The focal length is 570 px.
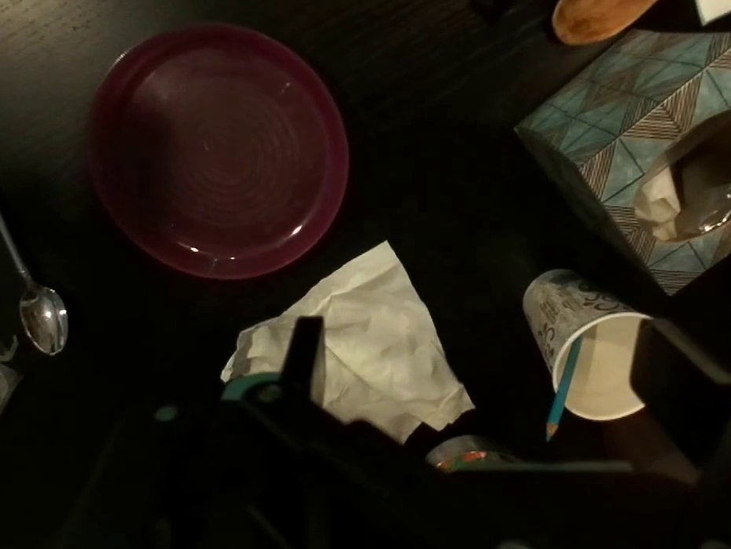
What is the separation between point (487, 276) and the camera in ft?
1.61

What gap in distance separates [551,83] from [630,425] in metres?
0.32

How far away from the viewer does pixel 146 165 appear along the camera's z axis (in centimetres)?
43.2

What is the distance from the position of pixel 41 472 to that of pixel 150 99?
1.205 feet

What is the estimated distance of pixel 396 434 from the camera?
549 mm

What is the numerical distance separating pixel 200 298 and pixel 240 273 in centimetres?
5.2

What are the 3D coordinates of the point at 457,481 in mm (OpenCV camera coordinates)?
(13, 30, 84)

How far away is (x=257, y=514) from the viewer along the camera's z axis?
11.3 centimetres

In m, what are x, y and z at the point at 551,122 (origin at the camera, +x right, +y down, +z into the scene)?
(0.128, -0.104, 0.394)

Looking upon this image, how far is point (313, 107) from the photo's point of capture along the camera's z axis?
1.378ft

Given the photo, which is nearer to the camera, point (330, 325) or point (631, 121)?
point (631, 121)

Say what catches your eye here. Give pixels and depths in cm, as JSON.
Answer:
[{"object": "pencil", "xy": [563, 391], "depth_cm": 39.7}, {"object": "upright cup", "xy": [560, 308], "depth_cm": 43.1}]

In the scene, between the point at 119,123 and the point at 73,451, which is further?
the point at 73,451

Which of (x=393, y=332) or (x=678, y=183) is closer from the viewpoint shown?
(x=678, y=183)

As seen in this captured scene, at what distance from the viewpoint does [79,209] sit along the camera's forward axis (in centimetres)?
44.5

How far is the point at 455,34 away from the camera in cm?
41.5

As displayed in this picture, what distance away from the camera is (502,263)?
0.49 metres

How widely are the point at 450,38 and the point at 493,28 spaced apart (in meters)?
0.03
